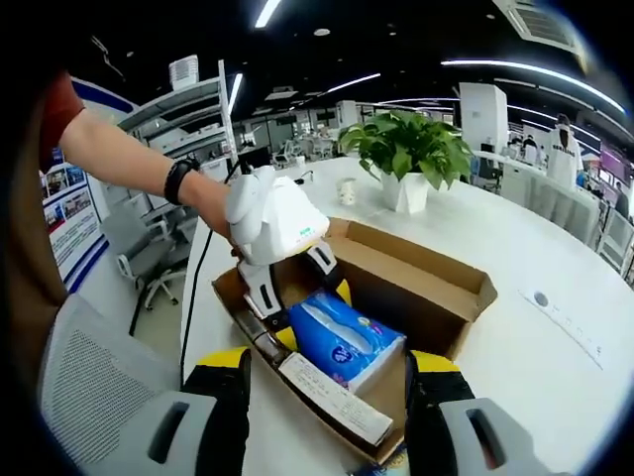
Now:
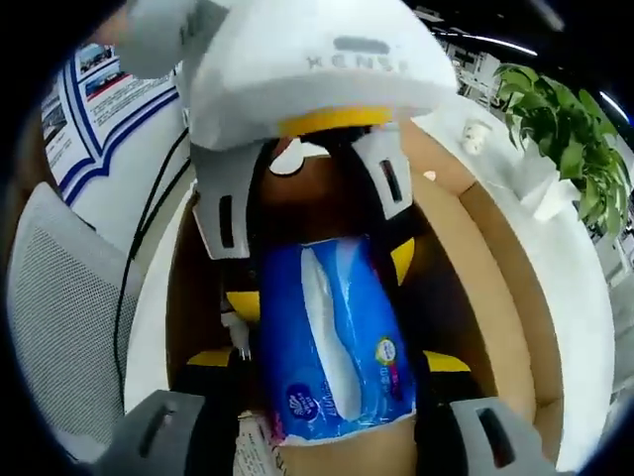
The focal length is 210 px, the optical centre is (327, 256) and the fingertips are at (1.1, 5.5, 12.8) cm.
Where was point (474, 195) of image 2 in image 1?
[355, 231]
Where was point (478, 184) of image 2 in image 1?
[355, 223]
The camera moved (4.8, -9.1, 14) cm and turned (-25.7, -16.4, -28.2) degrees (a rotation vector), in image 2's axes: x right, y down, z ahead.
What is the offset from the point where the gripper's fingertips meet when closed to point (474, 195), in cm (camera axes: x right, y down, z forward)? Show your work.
Match in image 1: (355, 231)
Lens distortion: too large to triangulate
Depth ≈ 20.6 cm
Right of the camera ≈ 18.3 cm
Down from the camera ≈ -7.5 cm
Offset = (right, down, depth) − fingertips = (18.3, -7.5, 20.6) − (1.1, 5.5, 12.8) = (17.2, -13.0, 7.8) cm
Is that point where the fingertips would close? no
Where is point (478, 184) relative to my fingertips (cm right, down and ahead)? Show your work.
Match in image 1: (355, 223)
Lens distortion: too large to triangulate
Depth ≈ 19.8 cm
Right of the camera ≈ 18.8 cm
Down from the camera ≈ -8.8 cm
Offset = (right, down, depth) − fingertips = (18.8, -8.8, 19.8) − (1.1, 5.5, 12.8) = (17.7, -14.3, 7.0) cm
Is that point where the fingertips would close? no
